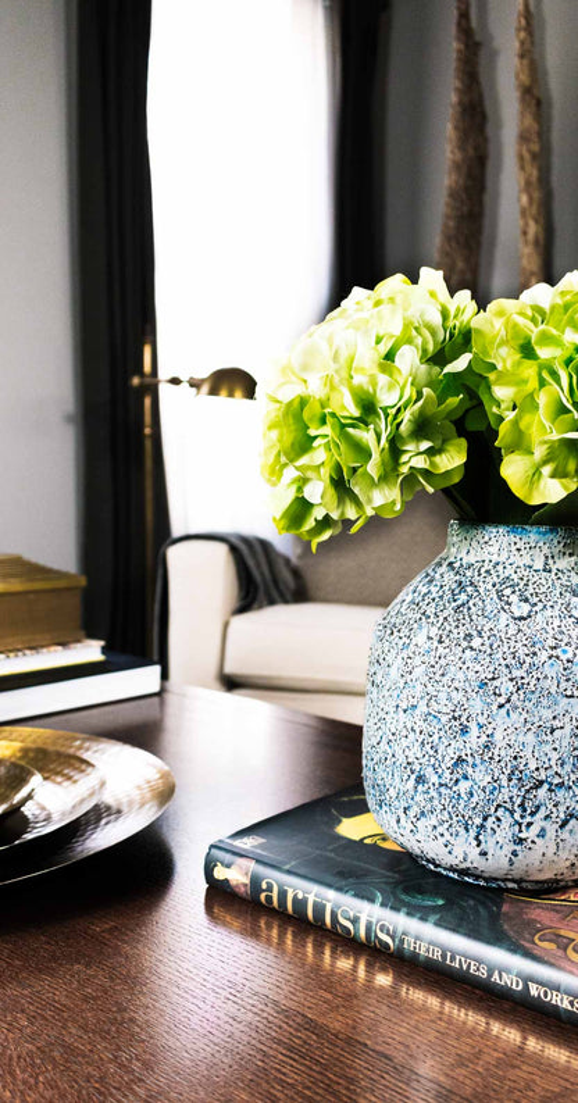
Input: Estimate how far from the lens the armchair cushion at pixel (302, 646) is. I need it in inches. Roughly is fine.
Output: Approx. 156 inches
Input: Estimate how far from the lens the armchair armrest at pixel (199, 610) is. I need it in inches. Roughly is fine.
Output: Approx. 166 inches
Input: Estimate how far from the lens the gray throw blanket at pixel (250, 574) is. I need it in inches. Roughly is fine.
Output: Approx. 167 inches
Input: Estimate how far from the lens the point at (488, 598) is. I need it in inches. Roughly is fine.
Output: Approx. 79 inches
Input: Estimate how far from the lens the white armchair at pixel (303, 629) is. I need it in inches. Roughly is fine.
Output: Approx. 157 inches
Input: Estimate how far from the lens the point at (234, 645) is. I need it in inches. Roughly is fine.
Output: Approx. 162 inches
